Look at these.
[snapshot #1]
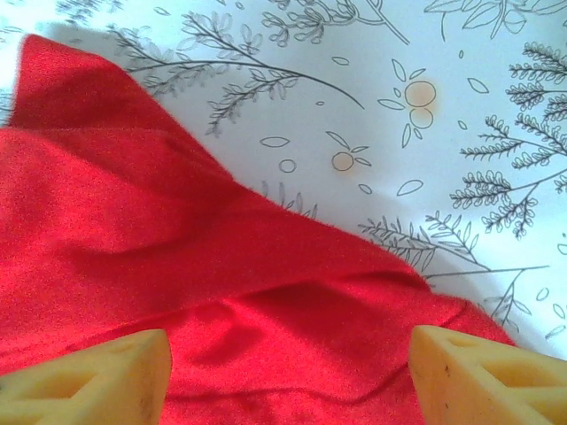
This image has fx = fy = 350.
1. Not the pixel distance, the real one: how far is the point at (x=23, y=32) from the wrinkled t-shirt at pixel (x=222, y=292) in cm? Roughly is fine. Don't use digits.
Fourteen centimetres
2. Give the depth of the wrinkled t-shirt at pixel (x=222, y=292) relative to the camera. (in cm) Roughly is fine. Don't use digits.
Twelve centimetres
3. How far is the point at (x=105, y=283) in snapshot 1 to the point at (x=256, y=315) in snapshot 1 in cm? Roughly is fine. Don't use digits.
Five centimetres
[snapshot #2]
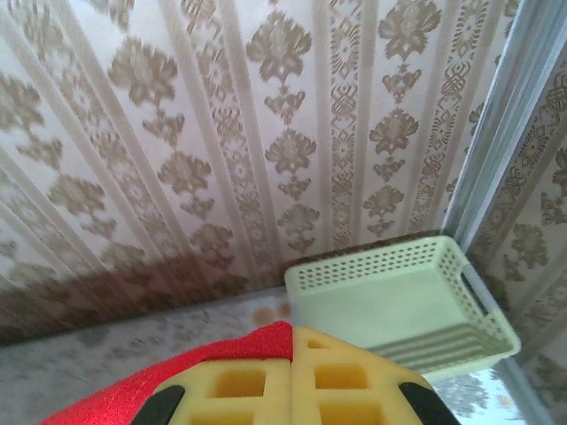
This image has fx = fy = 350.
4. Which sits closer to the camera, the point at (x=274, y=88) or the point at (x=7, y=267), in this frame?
The point at (x=274, y=88)
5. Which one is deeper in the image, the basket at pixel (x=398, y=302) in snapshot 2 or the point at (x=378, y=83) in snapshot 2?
The basket at pixel (x=398, y=302) in snapshot 2
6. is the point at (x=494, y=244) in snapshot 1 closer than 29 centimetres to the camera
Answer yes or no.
Yes
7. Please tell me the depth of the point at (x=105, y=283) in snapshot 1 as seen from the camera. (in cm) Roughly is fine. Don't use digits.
Eleven centimetres
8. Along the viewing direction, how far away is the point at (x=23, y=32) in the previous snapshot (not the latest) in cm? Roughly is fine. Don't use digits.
Fourteen centimetres
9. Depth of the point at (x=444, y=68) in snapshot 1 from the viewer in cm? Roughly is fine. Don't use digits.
Fourteen centimetres
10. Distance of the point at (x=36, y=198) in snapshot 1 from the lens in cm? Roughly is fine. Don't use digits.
Ten centimetres
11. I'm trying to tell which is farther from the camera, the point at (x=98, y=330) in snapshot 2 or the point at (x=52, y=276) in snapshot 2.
The point at (x=98, y=330) in snapshot 2
